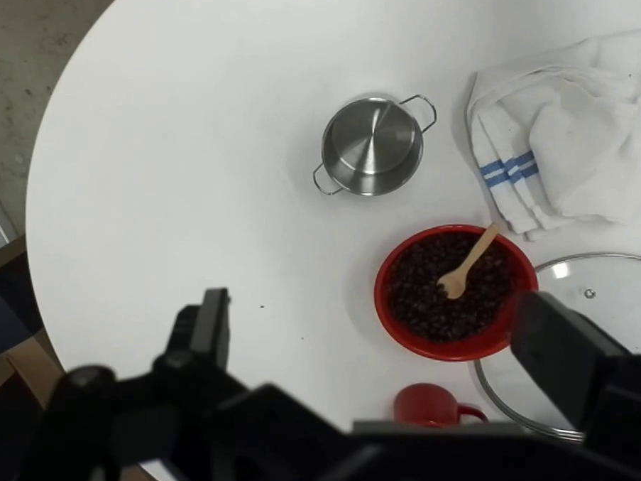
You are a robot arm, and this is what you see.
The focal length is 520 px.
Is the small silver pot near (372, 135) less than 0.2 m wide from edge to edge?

Yes.

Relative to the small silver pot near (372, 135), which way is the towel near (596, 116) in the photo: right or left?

right

